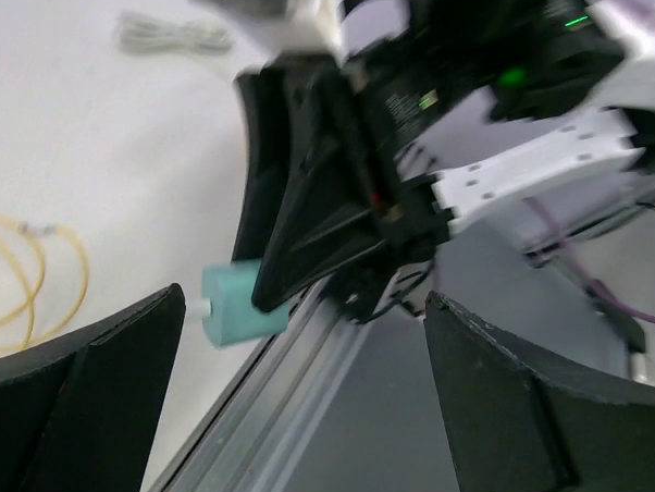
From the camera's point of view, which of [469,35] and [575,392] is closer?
[575,392]

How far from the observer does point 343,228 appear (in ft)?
0.77

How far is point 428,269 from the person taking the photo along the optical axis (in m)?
0.61

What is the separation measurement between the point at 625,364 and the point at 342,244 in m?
0.77

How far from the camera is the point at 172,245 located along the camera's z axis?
46.6 centimetres

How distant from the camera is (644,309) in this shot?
0.85m

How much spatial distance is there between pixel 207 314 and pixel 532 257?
69.5cm

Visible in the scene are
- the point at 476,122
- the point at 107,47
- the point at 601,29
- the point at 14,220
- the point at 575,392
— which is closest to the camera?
the point at 575,392

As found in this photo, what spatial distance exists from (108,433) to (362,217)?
163 millimetres

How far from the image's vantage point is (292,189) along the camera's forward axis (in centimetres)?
21.3

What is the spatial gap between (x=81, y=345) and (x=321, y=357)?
0.41 meters

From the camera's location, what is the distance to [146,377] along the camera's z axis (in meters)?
0.12

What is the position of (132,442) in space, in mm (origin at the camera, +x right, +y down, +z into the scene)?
(-51, 51, 108)

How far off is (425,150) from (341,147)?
60.7cm

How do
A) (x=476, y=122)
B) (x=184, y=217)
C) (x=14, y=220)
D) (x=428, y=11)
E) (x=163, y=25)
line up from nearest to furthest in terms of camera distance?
(x=428, y=11)
(x=14, y=220)
(x=184, y=217)
(x=163, y=25)
(x=476, y=122)

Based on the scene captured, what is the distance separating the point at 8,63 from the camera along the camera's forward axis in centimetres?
47.5

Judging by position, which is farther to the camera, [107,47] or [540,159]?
[107,47]

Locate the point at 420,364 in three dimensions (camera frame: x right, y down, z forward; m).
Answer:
(0.119, 0.151, 0.546)

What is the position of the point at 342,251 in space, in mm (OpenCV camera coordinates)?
(8, 3, 240)

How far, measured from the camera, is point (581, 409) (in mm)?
61

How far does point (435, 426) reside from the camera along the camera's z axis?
51.1cm

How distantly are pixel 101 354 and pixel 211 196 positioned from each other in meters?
0.45

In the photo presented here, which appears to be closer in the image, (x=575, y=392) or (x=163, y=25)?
(x=575, y=392)
